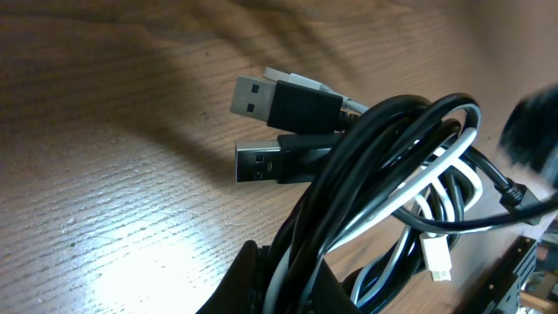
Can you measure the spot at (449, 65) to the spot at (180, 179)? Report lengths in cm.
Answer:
28 centimetres
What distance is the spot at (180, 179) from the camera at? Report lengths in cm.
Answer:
15 centimetres
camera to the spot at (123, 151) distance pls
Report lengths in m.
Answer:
0.13 metres
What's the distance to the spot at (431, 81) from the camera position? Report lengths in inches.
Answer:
11 inches
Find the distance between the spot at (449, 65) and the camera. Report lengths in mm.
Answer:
283 millimetres
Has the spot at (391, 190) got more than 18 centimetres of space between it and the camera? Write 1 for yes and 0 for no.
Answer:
0
